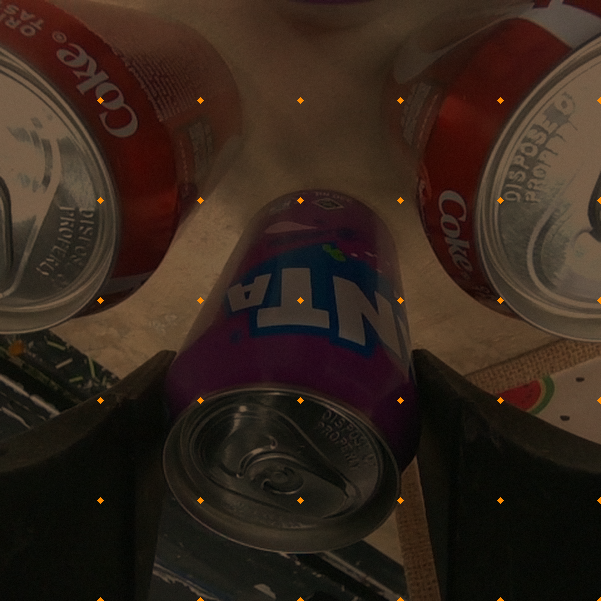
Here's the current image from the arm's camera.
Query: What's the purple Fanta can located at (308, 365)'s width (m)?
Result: 0.057 m
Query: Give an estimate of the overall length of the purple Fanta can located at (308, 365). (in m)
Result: 0.113 m
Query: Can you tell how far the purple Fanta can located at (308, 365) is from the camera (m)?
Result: 0.100 m
